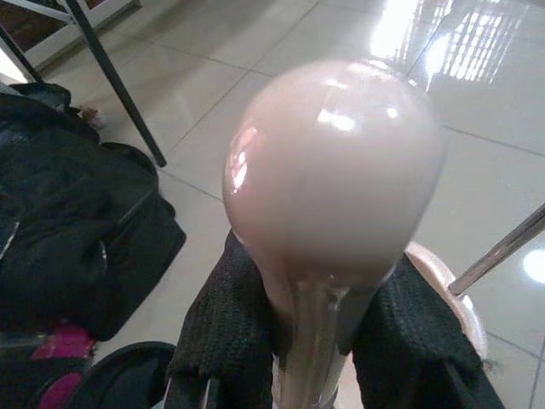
point (33,238) camera range (centimeters) = 57.8
deeper of point (169,256) and point (524,347) = point (169,256)
estimated 3D distance, point (188,126) to point (524,347) (centimeters) = 100.8
